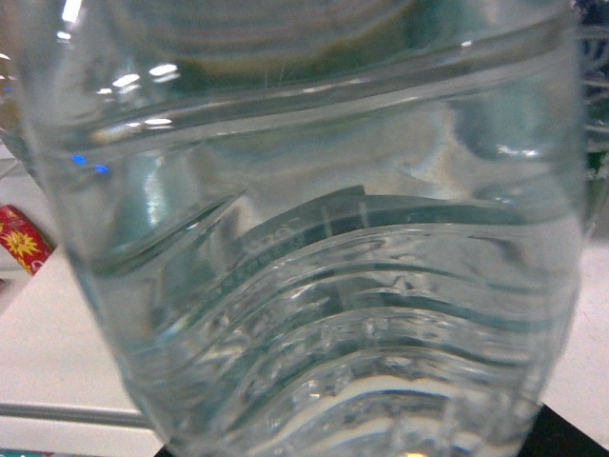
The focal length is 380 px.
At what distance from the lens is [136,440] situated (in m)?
0.24

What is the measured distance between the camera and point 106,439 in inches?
9.47

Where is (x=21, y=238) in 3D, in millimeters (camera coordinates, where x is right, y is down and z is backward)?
(-497, 0, -641)

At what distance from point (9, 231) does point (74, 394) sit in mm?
526

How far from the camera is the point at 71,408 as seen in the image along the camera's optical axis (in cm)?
25.4

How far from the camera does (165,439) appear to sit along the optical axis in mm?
236

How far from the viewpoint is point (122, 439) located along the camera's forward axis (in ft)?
0.78

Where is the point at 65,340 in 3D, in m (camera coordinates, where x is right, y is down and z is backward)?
(-0.197, 0.081, -0.299)

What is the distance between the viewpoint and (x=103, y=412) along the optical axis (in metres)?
0.25

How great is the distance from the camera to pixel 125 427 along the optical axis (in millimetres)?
238

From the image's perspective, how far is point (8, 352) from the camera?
0.986ft

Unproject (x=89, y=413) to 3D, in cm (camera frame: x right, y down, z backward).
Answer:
(-14.8, 11.6, -25.0)

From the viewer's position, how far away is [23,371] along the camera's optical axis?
28.4 centimetres
